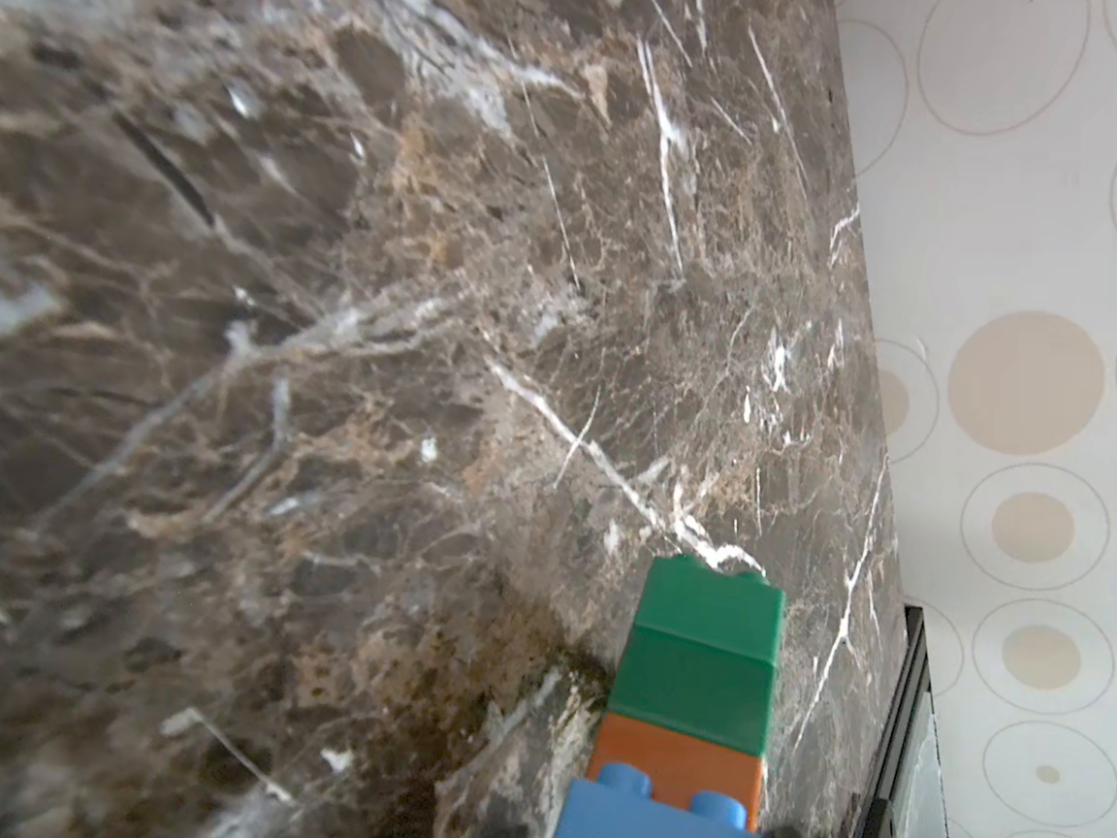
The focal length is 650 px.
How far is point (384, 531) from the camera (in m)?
0.126
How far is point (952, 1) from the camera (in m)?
0.456
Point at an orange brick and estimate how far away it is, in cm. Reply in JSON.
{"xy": [688, 766], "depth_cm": 11.9}
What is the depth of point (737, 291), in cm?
27.8
